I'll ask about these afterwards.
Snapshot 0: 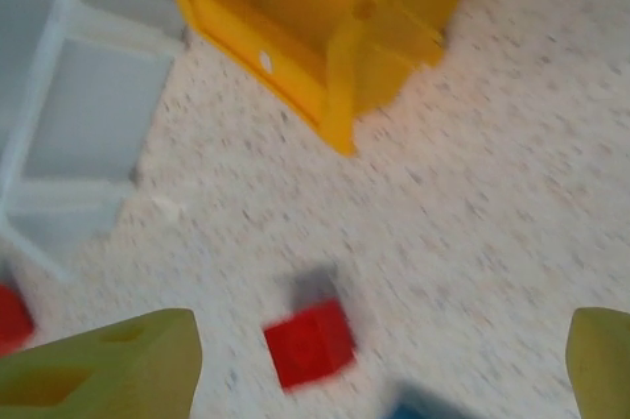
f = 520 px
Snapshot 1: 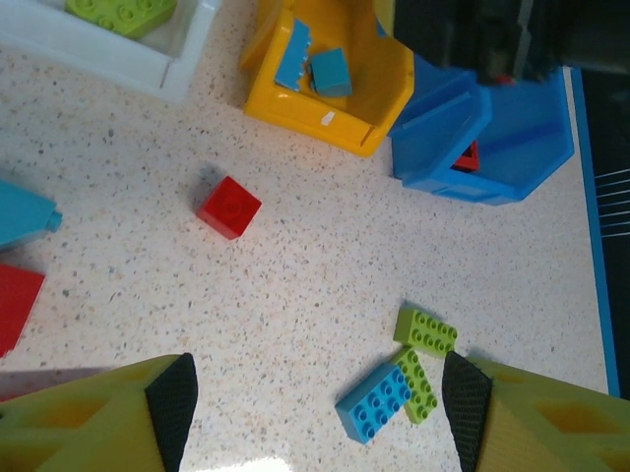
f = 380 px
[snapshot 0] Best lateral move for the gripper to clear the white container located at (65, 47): right.
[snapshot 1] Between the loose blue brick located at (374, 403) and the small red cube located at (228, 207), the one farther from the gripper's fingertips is the loose blue brick.
